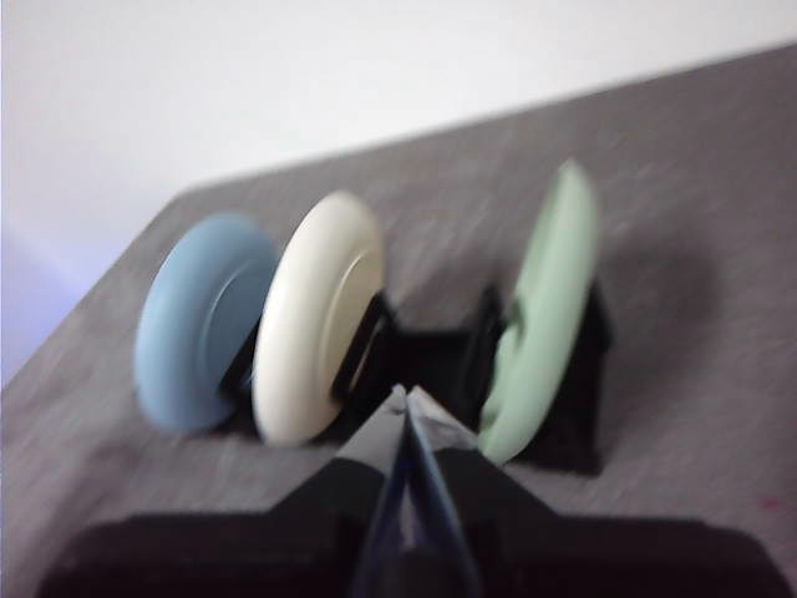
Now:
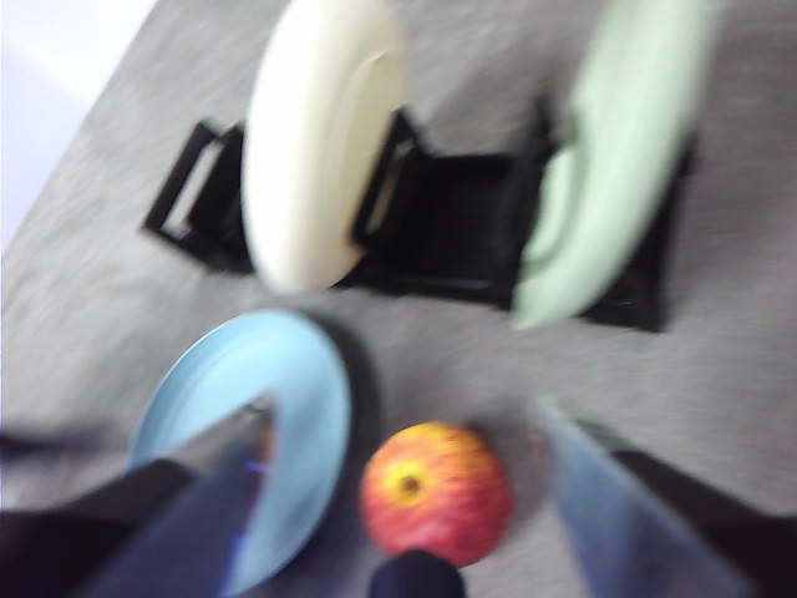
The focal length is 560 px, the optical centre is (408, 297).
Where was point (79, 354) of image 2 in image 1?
[45, 516]
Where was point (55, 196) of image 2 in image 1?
[42, 365]
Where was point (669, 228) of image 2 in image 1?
[594, 389]
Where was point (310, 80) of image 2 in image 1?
[316, 267]
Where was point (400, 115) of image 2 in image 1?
[377, 299]
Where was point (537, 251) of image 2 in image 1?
[490, 408]
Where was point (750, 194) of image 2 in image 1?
[653, 365]
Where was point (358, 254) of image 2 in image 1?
[337, 409]
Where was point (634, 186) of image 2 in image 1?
[552, 343]
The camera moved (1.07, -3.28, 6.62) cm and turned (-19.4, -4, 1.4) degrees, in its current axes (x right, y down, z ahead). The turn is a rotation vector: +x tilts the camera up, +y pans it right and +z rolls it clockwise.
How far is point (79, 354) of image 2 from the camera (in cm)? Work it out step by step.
In image 1: (45, 516)
Lens distortion: small
With the camera's turn undone = (45, 516) rotated by (19.4, 4, -1.4) degrees = (123, 319)
Disparity in x = 123 - 79 = 44 px
Pixels from centre = 123 - 408 = -285 px
Depth = (focal length · move right - pixels from centre · move ahead) / disparity = (560 · 1.07 - (-285) · 6.62) / 44 = (599.2 - (-1886.7)) / 44 = 2485.9 / 44 = 56.5 cm
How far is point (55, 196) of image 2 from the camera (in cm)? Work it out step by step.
In image 1: (42, 365)
Lens distortion: small
With the camera's turn undone = (42, 365) rotated by (19.4, 4, -1.4) degrees = (90, 183)
Disparity in x = 90 - 55 = 35 px
Pixels from centre = 90 - 408 = -318 px
Depth = (focal length · move right - pixels from centre · move ahead) / disparity = (560 · 1.07 - (-318) · 6.62) / 35 = (599.2 - (-2105.16)) / 35 = 2704.36 / 35 = 77.3 cm
